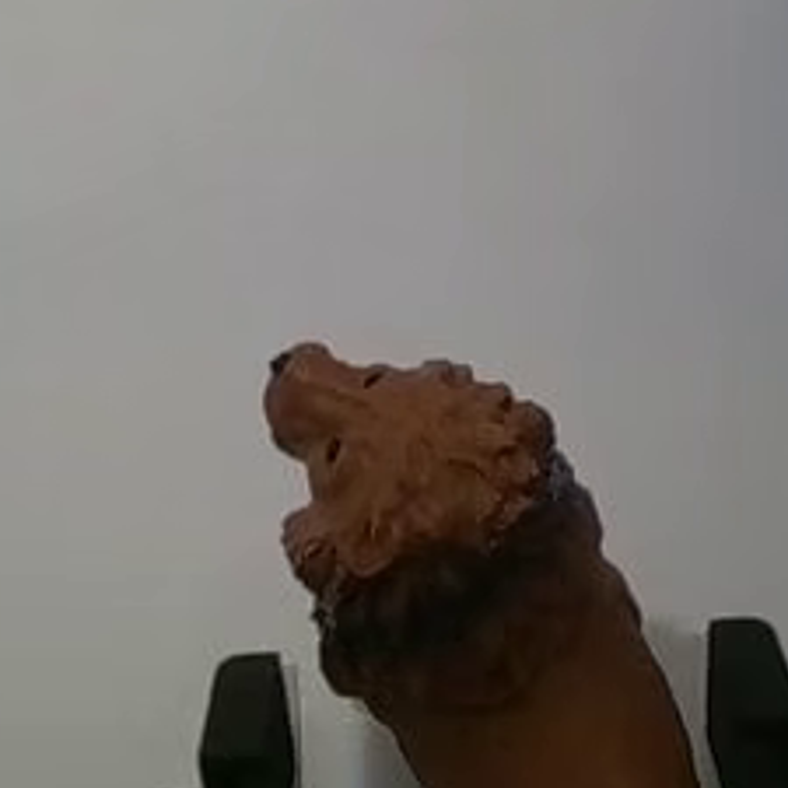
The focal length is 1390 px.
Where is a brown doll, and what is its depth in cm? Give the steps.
Pixel: (474, 618)
Edges: (390, 731), (638, 625)
Size in the image = √((638 − 390)² + (731 − 625)²) = 270 px
Physical size ≈ 2.7 cm
Distance = focal length × physical size / size in the image = 1390 × 2.7 / 270 = 13.9 cm
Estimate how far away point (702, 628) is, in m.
0.19
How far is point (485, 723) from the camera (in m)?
0.13
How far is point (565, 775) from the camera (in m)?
0.13
